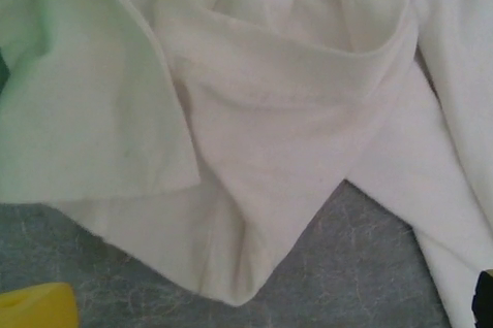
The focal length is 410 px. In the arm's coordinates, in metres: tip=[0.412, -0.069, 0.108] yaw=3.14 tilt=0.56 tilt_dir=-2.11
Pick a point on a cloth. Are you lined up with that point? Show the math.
Cloth: pixel (216, 68)
Spot straight below the gripper: (213, 224)
Gap right in the picture ≈ 0.002 m
Gap up in the picture ≈ 0.070 m
Picture right, in the arm's axes = (cos(yaw), sin(yaw)) = (cos(3.14), sin(3.14)) = (-1.000, 0.002)
Picture up, in the arm's axes = (-sin(yaw), cos(yaw)) = (-0.002, -1.000)
Move = gap right * picture right + gap up * picture up = 0.002 * (-1.000, 0.002) + 0.070 * (-0.002, -1.000) = (-0.002, -0.070) m
Target = tip + move = (0.412, -0.069) + (-0.002, -0.070) = (0.410, -0.139) m
Length of the move = sqrt((-0.002)^2 + (-0.070)^2) = 0.070 m
Lined up (within 0.02 m)? 0.070 >= 0.02, so no
